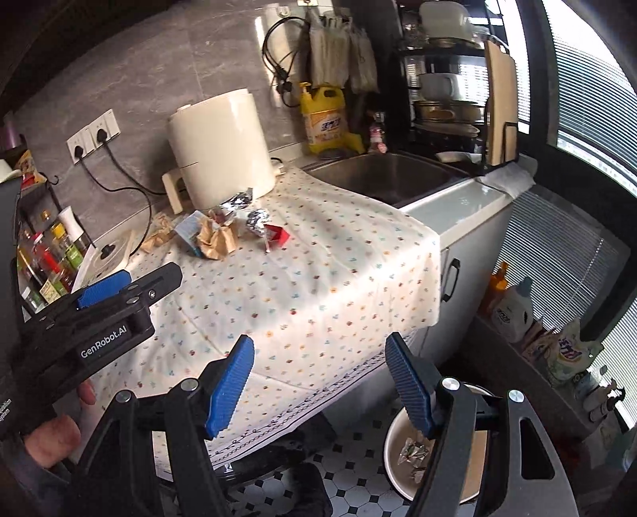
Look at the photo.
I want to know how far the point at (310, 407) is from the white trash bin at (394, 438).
6.8 inches
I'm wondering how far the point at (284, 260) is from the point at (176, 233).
12.4 inches
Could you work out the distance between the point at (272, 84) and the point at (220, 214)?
18.8 inches
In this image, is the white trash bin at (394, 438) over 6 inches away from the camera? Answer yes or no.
Yes
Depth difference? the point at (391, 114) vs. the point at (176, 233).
5.6 inches
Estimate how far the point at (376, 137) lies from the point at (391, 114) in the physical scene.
7.4 inches
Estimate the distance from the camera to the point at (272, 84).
22.5 inches
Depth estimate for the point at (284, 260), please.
13.5 inches
